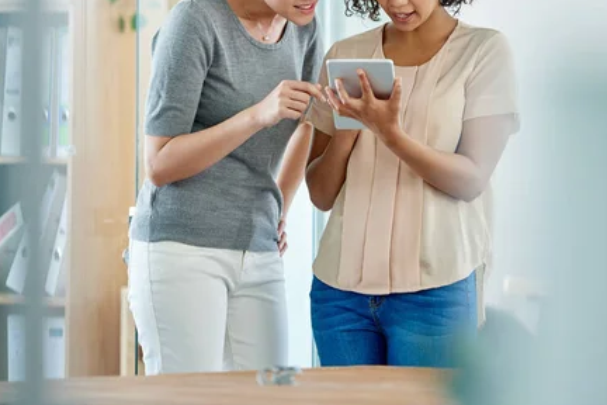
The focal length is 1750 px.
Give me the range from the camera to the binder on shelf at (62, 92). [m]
roughly 4.84 metres
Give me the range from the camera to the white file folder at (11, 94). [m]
roughly 4.06 metres
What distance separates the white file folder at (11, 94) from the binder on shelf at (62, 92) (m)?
roughly 0.77 metres
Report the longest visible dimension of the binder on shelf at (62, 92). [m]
roughly 0.33 metres
